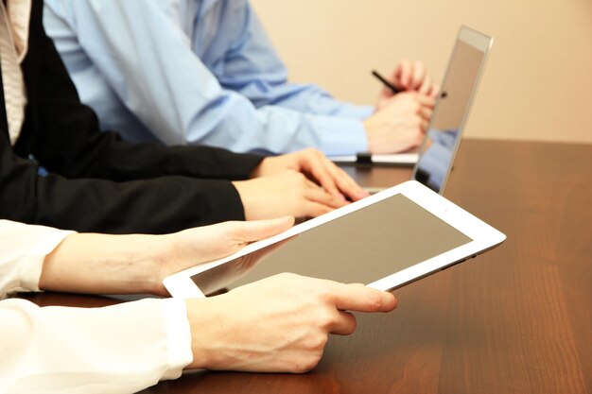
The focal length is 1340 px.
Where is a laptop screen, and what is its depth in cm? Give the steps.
Pixel: (451, 110)
Endpoints: (426, 185), (476, 32)
Size in pixels = √((476 - 426)² + (185 - 32)²) = 161 px
Physical size ≈ 18.4 cm
Depth = focal length · physical size / size in pixels = 1340 · 18.4 / 161 = 153.1 cm
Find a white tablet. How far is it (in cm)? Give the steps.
Pixel: (356, 246)
Endpoints: (164, 282), (498, 231)
Size in pixels = √((498 - 164)² + (282 - 231)²) = 338 px
Physical size ≈ 29.6 cm
Depth = focal length · physical size / size in pixels = 1340 · 29.6 / 338 = 117.3 cm
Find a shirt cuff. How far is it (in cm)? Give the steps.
Pixel: (177, 337)
Endpoints: (176, 299), (178, 377)
Size in pixels = √((178 - 176)² + (377 - 299)²) = 78 px
Physical size ≈ 6.2 cm
Depth = focal length · physical size / size in pixels = 1340 · 6.2 / 78 = 106.5 cm
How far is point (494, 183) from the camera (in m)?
1.59
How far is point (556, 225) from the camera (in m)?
1.42
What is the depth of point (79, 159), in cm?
166.1
